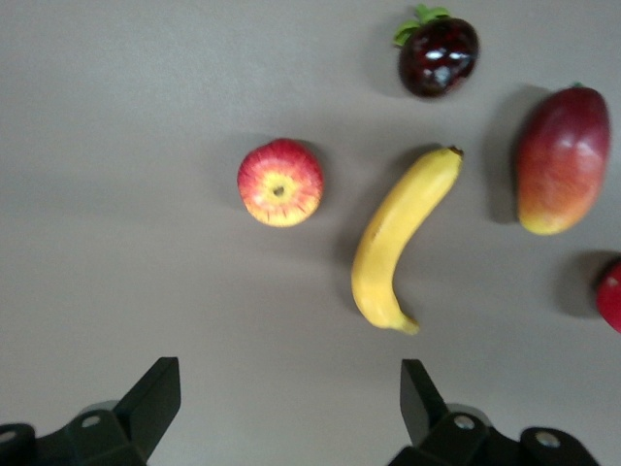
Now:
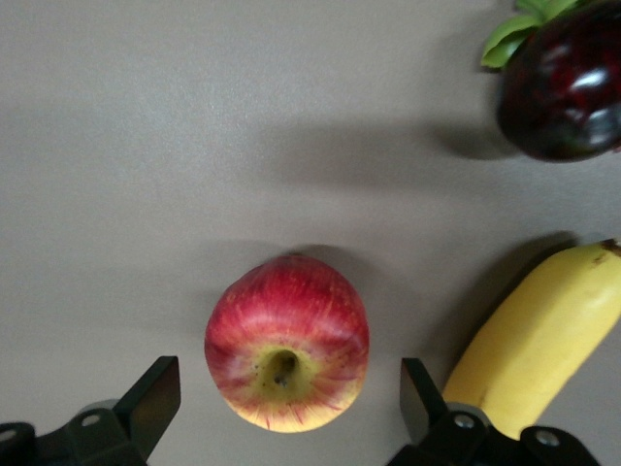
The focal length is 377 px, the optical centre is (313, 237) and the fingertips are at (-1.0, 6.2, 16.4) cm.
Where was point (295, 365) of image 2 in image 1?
[284, 190]
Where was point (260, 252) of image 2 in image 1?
[263, 140]
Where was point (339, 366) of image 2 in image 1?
[306, 186]
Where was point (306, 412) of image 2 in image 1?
[288, 210]
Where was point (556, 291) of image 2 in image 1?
[421, 169]
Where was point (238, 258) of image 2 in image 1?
[250, 142]
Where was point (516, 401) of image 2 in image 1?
[396, 225]
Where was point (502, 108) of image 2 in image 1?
[398, 66]
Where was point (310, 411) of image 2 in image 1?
[290, 210]
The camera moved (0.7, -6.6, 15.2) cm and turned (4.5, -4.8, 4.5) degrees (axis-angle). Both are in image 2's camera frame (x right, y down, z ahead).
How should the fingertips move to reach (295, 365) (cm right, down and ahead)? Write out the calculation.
Match in image 1: (284, 190)
Lens distortion: small
Corrected for the turn = (284, 190) rotated by (-4.5, 4.8, -4.5) degrees = (313, 221)
Disparity in y = 221 − 365 = -144 px
Pixels from centre = 221 − 237 = -16 px
Depth = (focal length × move down − pixels from centre × move ahead) ÷ disparity = (377 × (-6.6) − (-16) × 15.2) ÷ (-144) = (-2488.2 − (-243.2)) ÷ (-144) = -2245 ÷ (-144) = 15.6 cm
Right of the camera = (x − centre x) × depth ÷ focal length = (295 − 313) × 15.6 ÷ 377 = -0.7 cm
Down from the camera = (y − centre y) × depth ÷ focal length = (365 − 237) × 15.6 ÷ 377 = 5.3 cm
From the fingertips = (right, down, depth) − fingertips = (-0.7, 5.3, 15.6) − (-1.0, 6.2, 16.4) = (0.3, -0.9, -0.8) cm
Between the fingers? yes
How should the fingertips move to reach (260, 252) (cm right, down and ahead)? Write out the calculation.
Match in image 1: (263, 140)
Lens distortion: small
Corrected for the turn = (263, 140) rotated by (-4.5, 4.8, -4.5) degrees = (289, 175)
Disparity in y = 175 − 252 = -77 px
Pixels from centre = 175 − 237 = -62 px
Depth = (focal length × move down − pixels from centre × move ahead) ÷ disparity = (377 × (-6.6) − (-62) × 15.2) ÷ (-77) = (-2488.2 − (-942.4)) ÷ (-77) = -1545.8 ÷ (-77) = 20.1 cm
Right of the camera = (x − centre x) × depth ÷ focal length = (260 − 313) × 20.1 ÷ 377 = -2.8 cm
Down from the camera = (y − centre y) × depth ÷ focal length = (252 − 237) × 20.1 ÷ 377 = 0.8 cm
From the fingertips = (right, down, depth) − fingertips = (-2.8, 0.8, 20.1) − (-1.0, 6.2, 16.4) = (-1.8, -5.4, 3.7) cm
Between the fingers? no
